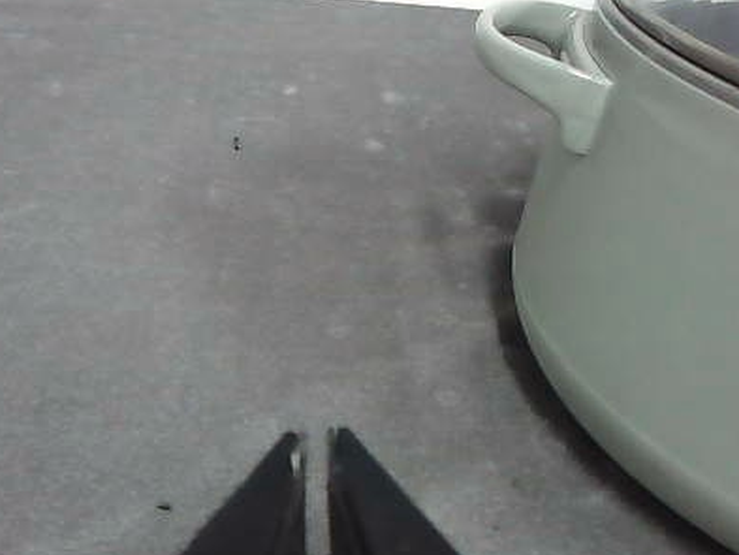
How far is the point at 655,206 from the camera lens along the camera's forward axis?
240 millimetres

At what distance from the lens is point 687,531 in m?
0.28

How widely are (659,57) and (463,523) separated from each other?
148 millimetres

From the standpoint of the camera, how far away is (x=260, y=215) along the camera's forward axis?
405 mm

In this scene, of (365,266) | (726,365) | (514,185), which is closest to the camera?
(726,365)

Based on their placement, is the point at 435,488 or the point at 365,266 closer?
the point at 435,488

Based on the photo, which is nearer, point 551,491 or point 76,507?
point 76,507

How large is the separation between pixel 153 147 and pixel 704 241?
1.000ft

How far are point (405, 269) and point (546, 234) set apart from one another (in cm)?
9.2

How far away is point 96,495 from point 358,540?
0.604ft

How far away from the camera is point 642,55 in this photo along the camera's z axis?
24.2 cm

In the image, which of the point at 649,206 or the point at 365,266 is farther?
the point at 365,266

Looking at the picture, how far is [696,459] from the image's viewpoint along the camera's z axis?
9.71 inches

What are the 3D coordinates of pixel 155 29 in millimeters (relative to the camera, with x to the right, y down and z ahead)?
(-153, -178, 600)

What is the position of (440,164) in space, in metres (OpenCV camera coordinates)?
(0.039, -0.062, 0.472)

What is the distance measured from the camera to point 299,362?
319 millimetres

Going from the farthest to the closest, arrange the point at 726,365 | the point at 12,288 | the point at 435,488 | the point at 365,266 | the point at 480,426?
1. the point at 365,266
2. the point at 12,288
3. the point at 480,426
4. the point at 435,488
5. the point at 726,365

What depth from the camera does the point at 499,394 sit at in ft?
1.05

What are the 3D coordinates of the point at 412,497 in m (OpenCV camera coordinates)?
(0.013, 0.069, 0.273)

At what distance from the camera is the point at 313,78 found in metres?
0.56

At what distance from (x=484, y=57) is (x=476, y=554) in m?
0.15

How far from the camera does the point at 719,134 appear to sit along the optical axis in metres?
0.22
